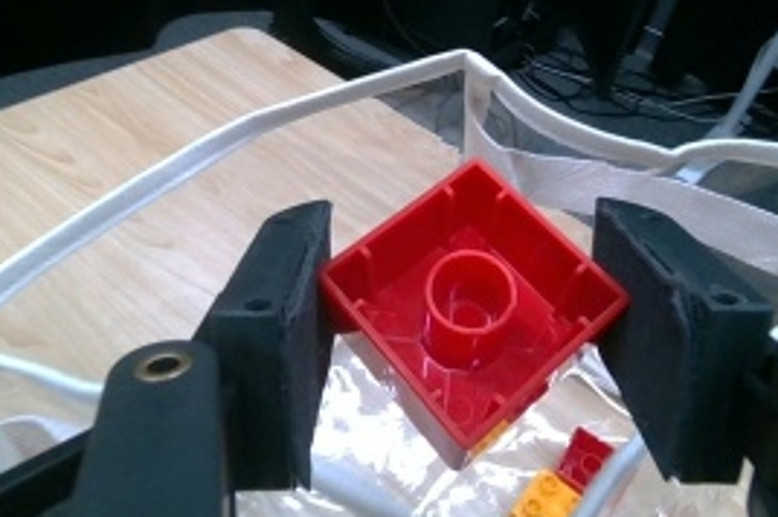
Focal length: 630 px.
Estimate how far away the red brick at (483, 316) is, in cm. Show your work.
True span ~ 3.3 cm
Endpoints: (398, 217), (546, 388)
Span in pixels = sqrt((546 - 398)**2 + (388 - 217)**2) = 226 px
Depth = focal length * true span / span in pixels = 630 * 3.3 / 226 = 9.2 cm
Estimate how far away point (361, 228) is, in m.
0.461
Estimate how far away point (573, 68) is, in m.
2.023
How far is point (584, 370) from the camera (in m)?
0.392
